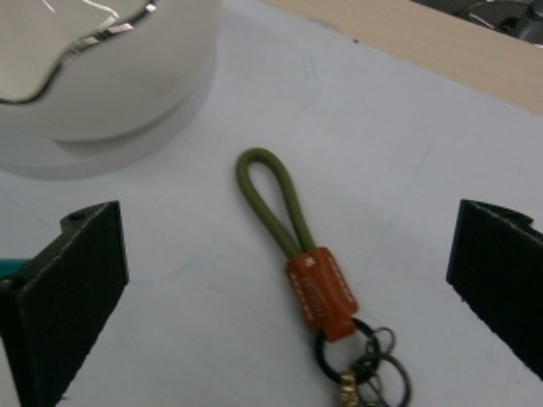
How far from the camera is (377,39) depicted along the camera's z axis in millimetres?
261

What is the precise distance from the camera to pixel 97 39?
122mm

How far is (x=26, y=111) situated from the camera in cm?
13.7

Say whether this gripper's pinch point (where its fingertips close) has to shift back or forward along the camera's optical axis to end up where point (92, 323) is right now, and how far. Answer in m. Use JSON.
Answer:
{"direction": "back", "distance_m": 0.036}

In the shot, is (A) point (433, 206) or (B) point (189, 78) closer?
(B) point (189, 78)

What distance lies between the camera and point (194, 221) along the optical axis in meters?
0.189

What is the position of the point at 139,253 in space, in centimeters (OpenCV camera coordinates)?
(-6.6, 2.5, 18.1)

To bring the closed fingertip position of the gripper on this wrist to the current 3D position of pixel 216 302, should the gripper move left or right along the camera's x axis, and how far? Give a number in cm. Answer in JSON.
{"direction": "left", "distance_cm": 2.7}

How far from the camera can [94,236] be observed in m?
0.079

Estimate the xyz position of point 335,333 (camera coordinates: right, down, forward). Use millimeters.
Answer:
(26, 54, 156)

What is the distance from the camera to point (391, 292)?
0.572ft

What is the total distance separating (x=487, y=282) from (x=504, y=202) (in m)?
0.129

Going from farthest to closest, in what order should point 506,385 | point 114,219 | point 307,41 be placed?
1. point 307,41
2. point 506,385
3. point 114,219

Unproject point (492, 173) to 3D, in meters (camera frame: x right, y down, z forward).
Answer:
(0.117, -0.016, 0.202)

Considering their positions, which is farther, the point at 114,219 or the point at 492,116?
the point at 492,116

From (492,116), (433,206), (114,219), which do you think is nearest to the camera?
(114,219)

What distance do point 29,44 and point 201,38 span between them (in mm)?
112

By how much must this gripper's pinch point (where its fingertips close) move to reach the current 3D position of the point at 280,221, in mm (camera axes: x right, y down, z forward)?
(3, 3, 76)

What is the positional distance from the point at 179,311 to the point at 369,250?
0.313ft

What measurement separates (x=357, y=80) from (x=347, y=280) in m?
0.126

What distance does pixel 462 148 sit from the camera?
0.209 meters

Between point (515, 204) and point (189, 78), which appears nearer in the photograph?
point (189, 78)

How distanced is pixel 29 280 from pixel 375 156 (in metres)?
0.181

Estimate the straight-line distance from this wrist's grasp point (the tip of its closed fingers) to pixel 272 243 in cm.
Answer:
7.3

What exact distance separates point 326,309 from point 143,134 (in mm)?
129

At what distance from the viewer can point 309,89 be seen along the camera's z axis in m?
0.227

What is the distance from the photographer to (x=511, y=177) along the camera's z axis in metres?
0.202
